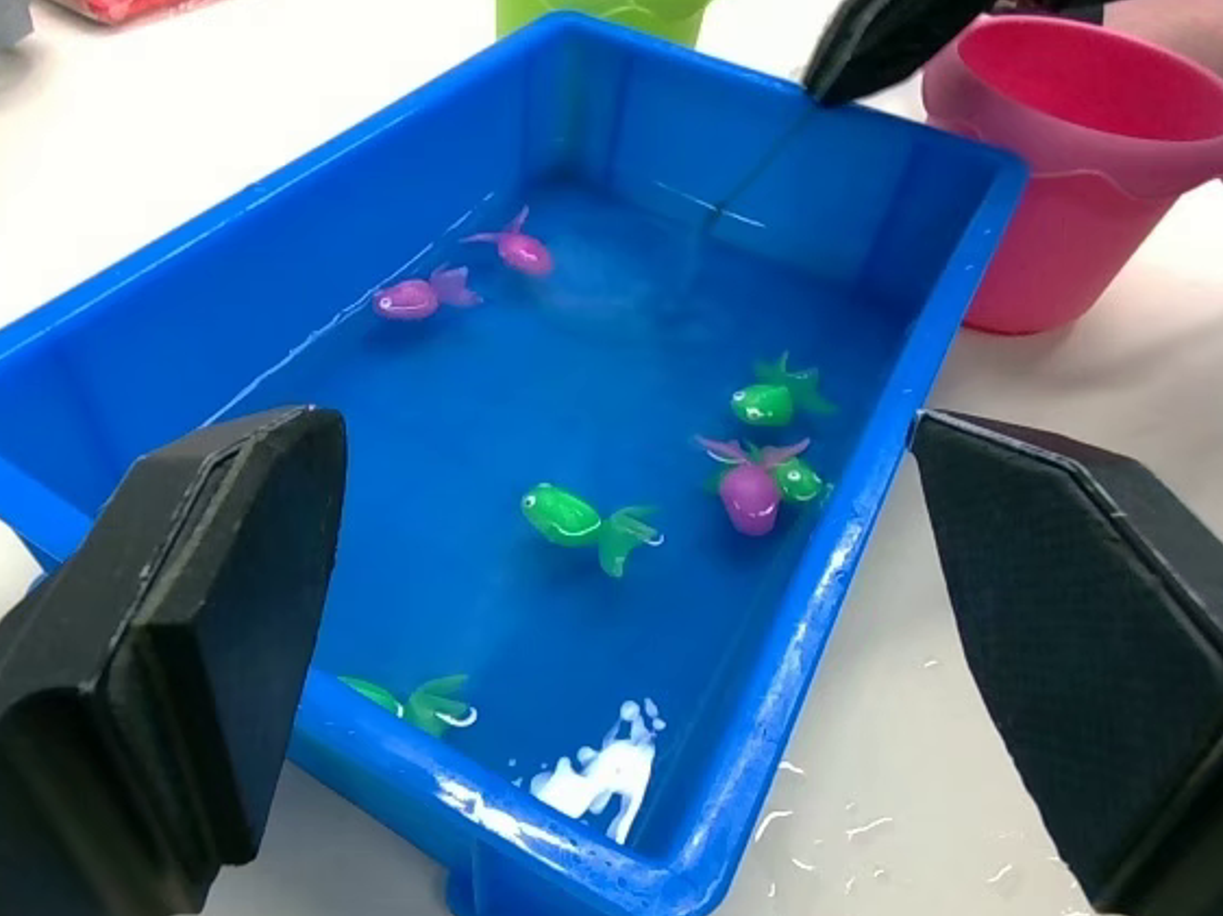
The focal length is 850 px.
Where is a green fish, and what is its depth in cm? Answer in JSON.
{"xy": [571, 523], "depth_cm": 23.8}
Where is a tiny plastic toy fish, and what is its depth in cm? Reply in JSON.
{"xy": [429, 708], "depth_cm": 21.0}
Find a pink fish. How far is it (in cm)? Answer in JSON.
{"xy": [412, 299], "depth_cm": 29.8}
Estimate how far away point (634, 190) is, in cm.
36.4
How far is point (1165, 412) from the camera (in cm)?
33.7
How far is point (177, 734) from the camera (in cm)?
6.1
